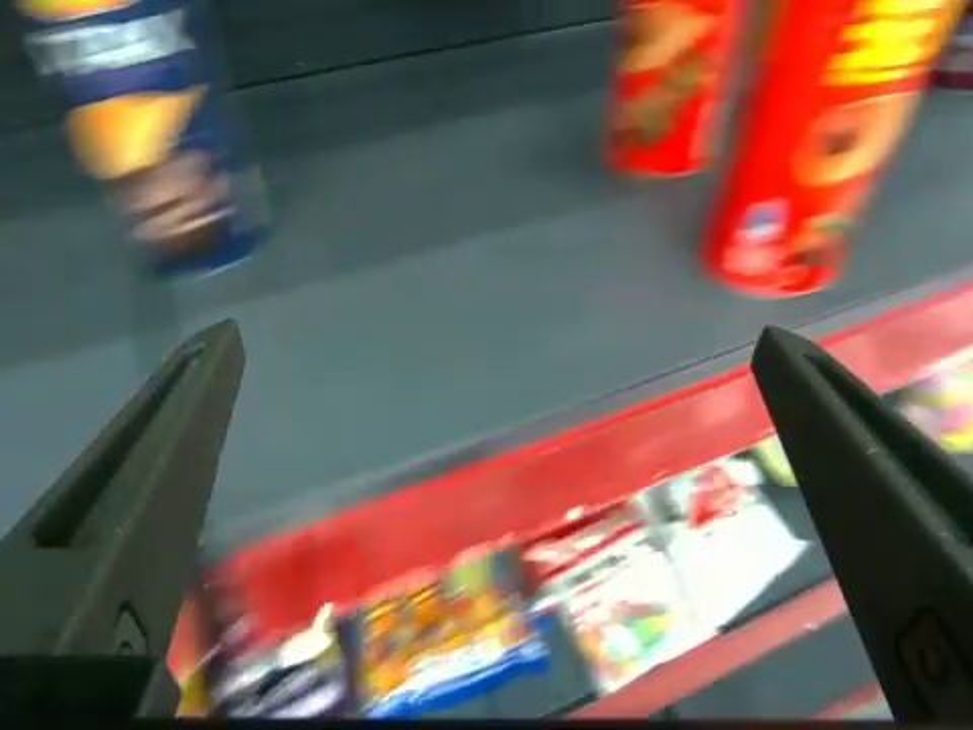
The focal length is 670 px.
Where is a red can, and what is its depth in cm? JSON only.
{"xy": [852, 47], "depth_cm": 25.8}
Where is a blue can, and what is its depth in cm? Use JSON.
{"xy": [122, 51], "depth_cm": 29.1}
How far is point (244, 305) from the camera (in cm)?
35.6
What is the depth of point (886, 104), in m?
0.27
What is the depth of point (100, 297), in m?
0.37
